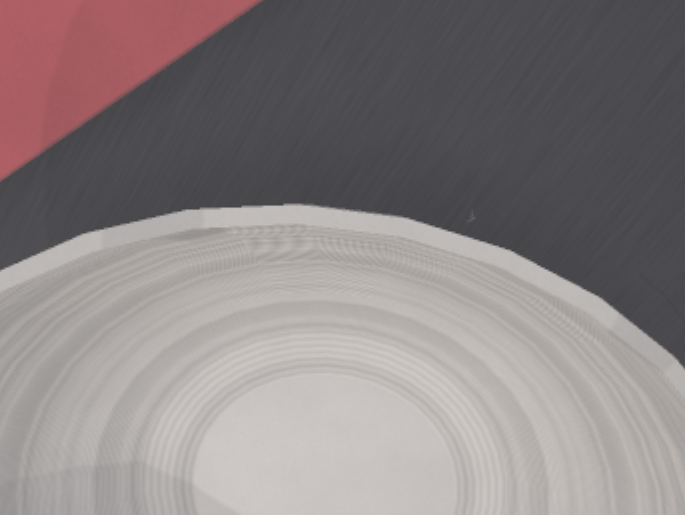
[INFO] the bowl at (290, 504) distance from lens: 7 in
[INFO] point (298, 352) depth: 7 in
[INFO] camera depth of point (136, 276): 5 in
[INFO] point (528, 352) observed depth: 6 in
